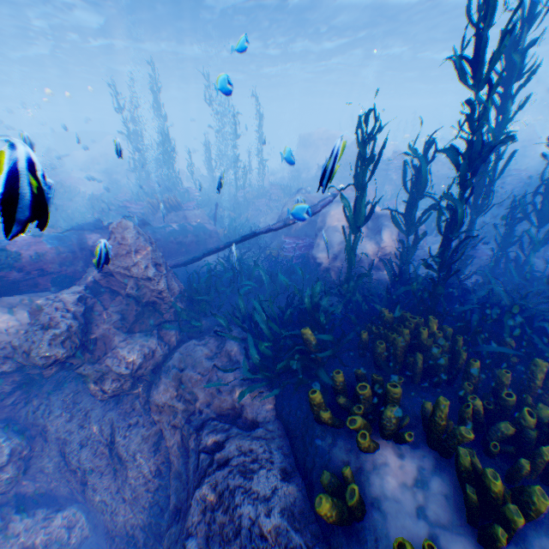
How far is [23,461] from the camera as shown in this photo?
19.2 feet

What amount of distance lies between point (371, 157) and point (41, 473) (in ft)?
32.9

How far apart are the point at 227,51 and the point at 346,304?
3189 cm

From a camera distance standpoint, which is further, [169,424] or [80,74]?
[80,74]

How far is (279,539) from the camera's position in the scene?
8.83 feet

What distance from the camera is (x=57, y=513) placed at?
20.7 feet

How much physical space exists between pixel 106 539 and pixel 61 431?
238cm

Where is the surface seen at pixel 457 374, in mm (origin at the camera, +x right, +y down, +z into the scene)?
(2583, 1409, 3871)

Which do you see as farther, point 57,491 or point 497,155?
point 57,491

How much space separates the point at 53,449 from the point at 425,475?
730 centimetres

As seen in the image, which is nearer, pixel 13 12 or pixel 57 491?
pixel 57 491

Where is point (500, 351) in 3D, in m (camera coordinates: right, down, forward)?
(3.15, 1.07, 3.83)

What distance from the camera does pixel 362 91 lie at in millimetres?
48094

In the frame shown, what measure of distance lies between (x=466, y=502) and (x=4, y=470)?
814 cm

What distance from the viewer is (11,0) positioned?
17406 millimetres

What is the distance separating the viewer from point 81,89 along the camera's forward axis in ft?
137

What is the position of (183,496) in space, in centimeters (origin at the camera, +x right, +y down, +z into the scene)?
(-135, 328, 405)

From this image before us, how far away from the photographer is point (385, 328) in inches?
184

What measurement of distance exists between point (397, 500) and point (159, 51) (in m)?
36.3

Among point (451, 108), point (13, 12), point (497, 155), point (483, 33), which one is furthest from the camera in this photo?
point (451, 108)

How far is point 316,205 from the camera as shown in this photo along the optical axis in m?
6.86

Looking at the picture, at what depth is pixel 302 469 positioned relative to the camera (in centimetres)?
337

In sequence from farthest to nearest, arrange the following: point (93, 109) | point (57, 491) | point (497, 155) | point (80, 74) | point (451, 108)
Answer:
point (451, 108)
point (93, 109)
point (80, 74)
point (57, 491)
point (497, 155)
